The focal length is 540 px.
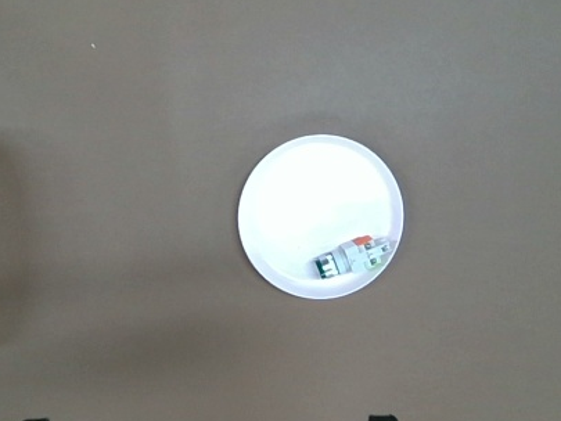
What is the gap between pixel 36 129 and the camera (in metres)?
0.60

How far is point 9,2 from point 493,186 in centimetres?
58.7

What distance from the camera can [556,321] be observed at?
643mm

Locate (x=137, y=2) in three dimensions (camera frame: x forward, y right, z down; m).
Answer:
(0.596, -0.160, -0.233)

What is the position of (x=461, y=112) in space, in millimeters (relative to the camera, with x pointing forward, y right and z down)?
(621, 203, -109)

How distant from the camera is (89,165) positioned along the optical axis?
60.7 cm

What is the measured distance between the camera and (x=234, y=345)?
24.75 inches

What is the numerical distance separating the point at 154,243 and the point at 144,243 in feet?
0.04

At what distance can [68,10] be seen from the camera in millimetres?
594

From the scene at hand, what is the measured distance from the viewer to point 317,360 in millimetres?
634

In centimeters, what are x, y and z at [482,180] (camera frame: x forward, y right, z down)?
(62.7, 22.9, -3.3)

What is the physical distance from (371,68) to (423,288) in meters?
0.26

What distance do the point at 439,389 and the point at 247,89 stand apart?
420mm

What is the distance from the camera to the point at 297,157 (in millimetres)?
612

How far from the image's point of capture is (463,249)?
63.2 cm

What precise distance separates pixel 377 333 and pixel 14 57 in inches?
20.68

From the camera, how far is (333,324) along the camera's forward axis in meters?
0.63

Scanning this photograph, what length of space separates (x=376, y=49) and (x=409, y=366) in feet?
1.21
